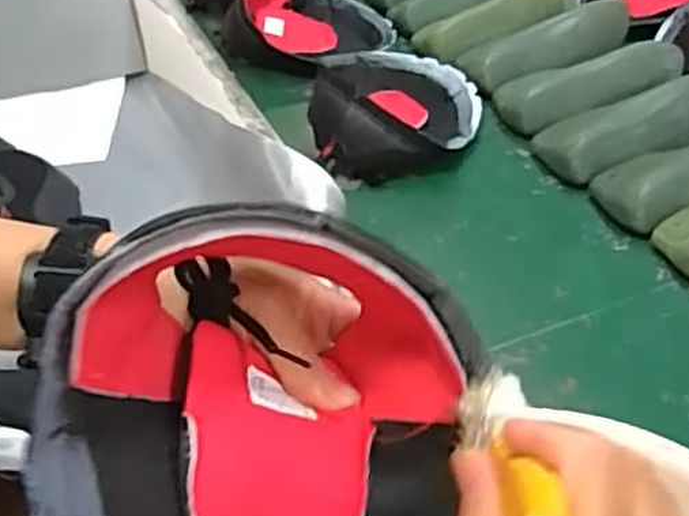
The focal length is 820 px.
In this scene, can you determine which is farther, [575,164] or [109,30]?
[109,30]

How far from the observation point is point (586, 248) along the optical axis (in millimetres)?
847

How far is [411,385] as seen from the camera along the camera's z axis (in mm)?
368

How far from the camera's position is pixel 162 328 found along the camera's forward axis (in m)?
0.351

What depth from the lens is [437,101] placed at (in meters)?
1.033

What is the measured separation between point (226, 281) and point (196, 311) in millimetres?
18

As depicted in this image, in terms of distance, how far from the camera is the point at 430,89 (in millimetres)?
1045

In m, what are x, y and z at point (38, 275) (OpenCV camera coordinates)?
(-0.141, 0.008, 0.385)

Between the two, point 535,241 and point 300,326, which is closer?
point 300,326

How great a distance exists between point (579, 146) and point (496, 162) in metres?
0.098

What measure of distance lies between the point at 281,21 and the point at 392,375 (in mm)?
878

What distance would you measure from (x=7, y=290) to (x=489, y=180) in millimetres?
637

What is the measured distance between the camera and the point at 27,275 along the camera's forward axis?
393mm

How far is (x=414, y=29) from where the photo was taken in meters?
1.192

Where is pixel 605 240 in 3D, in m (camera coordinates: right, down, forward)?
(0.276, -0.019, 0.860)

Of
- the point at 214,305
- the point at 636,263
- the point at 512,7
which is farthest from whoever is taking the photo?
the point at 512,7

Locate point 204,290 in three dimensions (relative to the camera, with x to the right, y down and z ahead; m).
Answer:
(-0.060, 0.014, 0.358)

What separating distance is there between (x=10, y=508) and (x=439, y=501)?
0.343m

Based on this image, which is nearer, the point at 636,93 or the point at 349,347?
the point at 349,347

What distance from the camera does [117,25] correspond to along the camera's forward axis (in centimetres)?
103.9

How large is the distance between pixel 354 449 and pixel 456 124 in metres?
0.701

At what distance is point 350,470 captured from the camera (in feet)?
1.123

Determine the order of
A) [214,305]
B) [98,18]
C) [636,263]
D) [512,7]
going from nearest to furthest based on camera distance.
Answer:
[214,305], [636,263], [98,18], [512,7]
